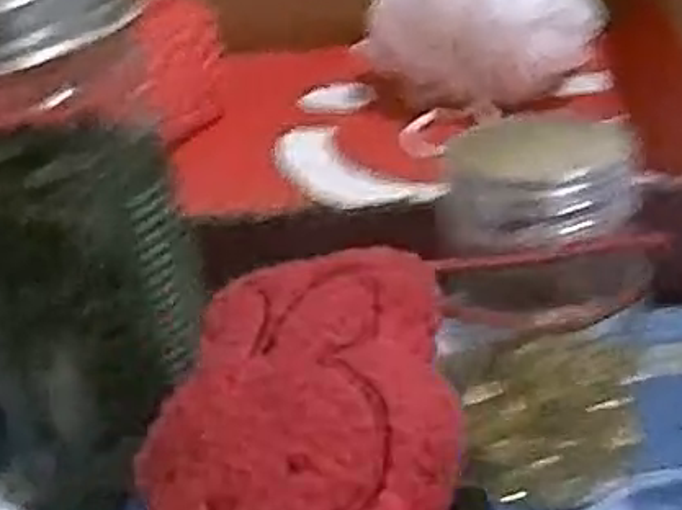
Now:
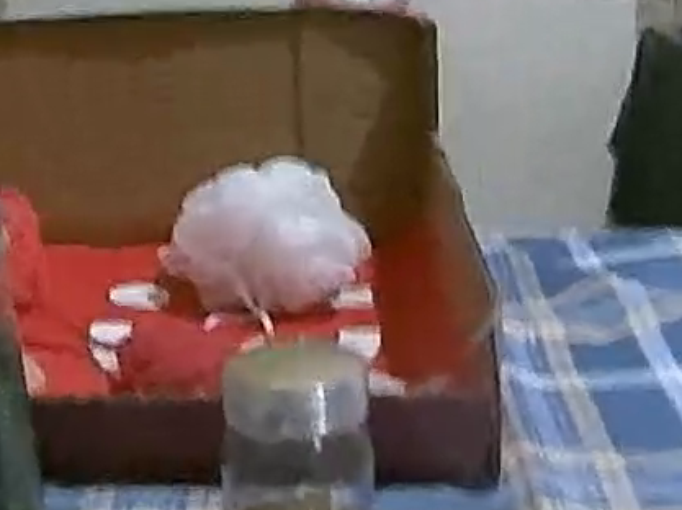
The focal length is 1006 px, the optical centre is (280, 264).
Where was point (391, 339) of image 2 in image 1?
[639, 126]
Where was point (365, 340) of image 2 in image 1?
[612, 125]
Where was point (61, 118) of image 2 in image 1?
out of view
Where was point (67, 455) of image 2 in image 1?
hidden
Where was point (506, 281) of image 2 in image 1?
out of view
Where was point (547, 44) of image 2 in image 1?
out of view
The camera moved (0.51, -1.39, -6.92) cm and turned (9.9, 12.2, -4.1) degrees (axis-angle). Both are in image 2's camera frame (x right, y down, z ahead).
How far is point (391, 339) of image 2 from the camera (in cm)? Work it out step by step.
Same point in image 1: (639, 126)
Lens distortion: too large to triangulate
Depth by eye: about 45.6 cm
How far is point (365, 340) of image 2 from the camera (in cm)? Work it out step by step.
Same point in image 1: (612, 125)
Lens distortion: too large to triangulate
Depth by eye: about 46.3 cm
